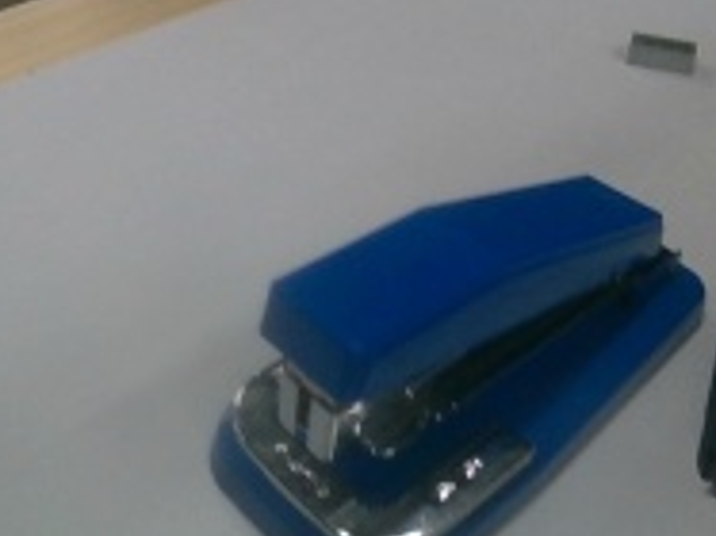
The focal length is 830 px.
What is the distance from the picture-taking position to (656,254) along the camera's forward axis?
0.219m

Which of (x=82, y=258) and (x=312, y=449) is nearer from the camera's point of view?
(x=312, y=449)

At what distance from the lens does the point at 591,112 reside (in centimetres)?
31.3

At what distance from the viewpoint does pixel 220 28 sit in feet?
1.117

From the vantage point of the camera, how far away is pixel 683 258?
10.04 inches

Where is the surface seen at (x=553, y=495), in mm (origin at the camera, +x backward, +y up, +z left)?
(-188, -50, -42)

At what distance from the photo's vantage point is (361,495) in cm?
16.3

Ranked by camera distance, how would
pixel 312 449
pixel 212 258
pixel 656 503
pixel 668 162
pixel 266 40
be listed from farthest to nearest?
pixel 266 40, pixel 668 162, pixel 212 258, pixel 656 503, pixel 312 449

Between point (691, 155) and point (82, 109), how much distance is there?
210 mm

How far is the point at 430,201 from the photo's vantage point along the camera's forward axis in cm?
26.5

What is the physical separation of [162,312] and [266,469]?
0.219 ft

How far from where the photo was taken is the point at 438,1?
375mm

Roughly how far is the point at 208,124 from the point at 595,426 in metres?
0.163

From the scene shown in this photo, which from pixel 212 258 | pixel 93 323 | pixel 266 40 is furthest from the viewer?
pixel 266 40

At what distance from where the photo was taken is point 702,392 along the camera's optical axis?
0.216m

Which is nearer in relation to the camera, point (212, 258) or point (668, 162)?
point (212, 258)

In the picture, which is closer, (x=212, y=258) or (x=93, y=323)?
(x=93, y=323)

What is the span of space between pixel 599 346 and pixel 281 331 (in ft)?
0.316

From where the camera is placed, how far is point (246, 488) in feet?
0.563

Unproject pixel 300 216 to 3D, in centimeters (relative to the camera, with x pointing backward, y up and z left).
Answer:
(-25.3, 1.6, 1.8)

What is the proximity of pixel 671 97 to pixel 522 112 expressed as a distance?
0.059m

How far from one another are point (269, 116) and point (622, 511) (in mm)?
173

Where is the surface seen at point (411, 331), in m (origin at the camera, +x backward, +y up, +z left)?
(-0.143, -0.011, -0.009)
